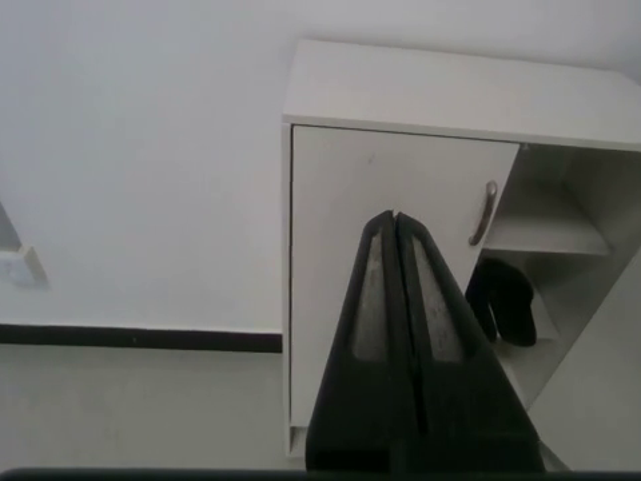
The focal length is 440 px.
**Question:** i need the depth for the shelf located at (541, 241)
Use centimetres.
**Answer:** 61.0 centimetres

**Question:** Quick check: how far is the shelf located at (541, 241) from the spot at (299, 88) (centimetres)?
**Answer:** 40.7 centimetres

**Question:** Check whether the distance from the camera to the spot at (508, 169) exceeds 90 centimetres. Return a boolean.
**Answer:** false

